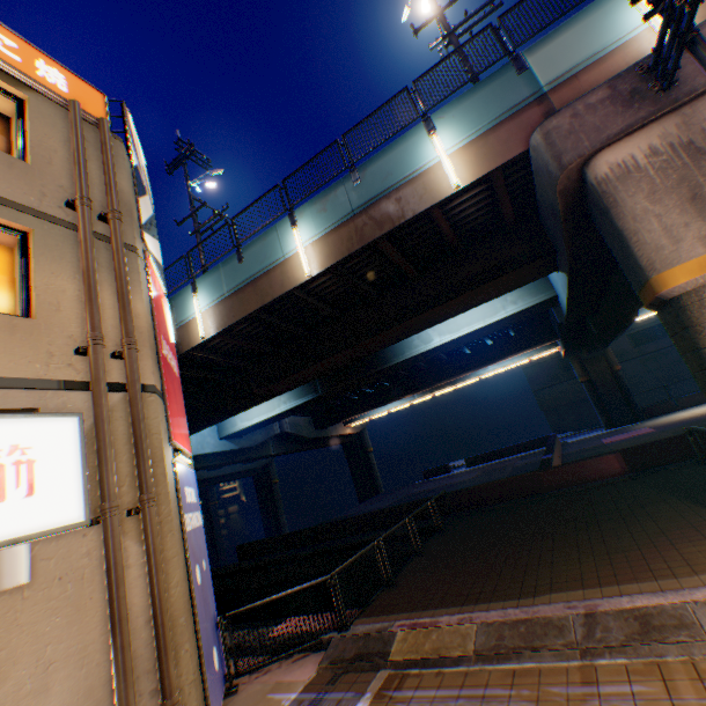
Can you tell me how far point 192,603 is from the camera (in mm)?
6251

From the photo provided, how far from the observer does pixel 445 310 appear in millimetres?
13897

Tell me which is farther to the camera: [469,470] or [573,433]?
[573,433]

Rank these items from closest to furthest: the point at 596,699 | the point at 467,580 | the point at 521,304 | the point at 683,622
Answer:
1. the point at 596,699
2. the point at 683,622
3. the point at 467,580
4. the point at 521,304

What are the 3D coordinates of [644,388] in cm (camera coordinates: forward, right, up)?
(4002, 3157, -375)

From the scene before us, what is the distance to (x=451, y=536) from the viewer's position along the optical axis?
1338cm

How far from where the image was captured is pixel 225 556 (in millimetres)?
60812

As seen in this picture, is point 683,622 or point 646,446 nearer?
point 683,622

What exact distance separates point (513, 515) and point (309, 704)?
978 cm

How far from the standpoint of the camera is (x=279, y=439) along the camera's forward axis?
106 feet

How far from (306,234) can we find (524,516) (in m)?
12.2

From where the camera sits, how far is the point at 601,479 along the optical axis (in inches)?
570

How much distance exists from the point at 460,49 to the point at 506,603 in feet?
44.2

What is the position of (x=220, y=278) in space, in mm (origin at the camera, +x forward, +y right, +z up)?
(13766, -4928, 2803)

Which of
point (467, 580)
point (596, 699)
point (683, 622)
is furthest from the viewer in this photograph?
point (467, 580)

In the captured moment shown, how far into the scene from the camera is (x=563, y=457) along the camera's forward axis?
24.0 m

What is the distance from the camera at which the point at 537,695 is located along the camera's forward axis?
4.93 m

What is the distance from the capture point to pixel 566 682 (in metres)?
4.98

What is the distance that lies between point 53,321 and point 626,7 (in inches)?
525

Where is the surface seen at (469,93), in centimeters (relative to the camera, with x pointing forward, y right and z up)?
(985, 314, 703)

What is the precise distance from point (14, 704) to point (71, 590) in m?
1.02

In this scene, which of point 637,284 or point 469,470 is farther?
point 469,470

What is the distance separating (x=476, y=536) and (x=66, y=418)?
473 inches
